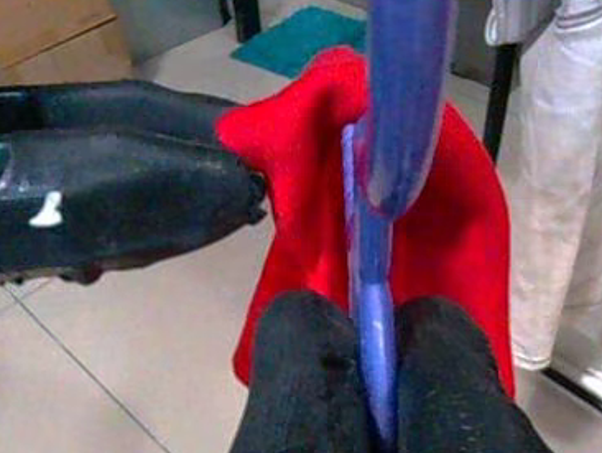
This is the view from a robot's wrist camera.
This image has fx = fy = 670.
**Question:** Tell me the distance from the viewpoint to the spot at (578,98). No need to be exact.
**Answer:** 20 in

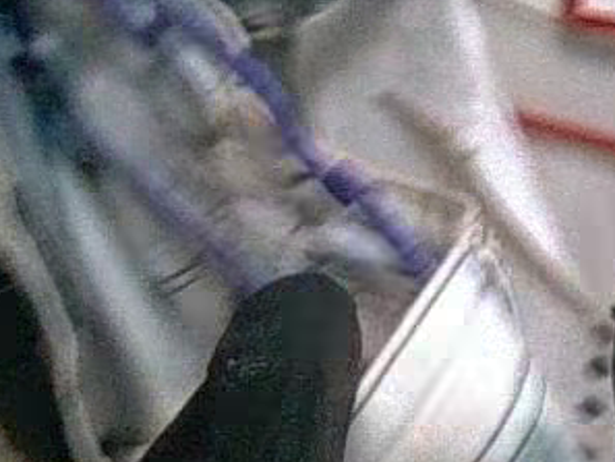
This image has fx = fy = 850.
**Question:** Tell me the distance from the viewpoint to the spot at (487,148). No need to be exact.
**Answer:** 12 in

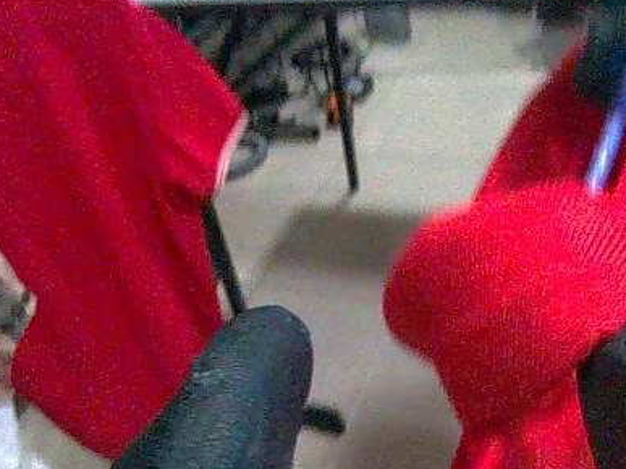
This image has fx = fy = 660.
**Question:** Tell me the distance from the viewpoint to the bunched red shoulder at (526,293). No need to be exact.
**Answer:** 4 in

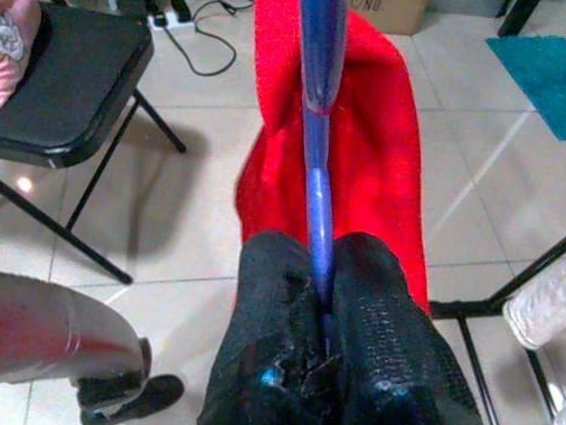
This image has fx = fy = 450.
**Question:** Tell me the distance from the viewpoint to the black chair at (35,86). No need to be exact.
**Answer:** 32 in

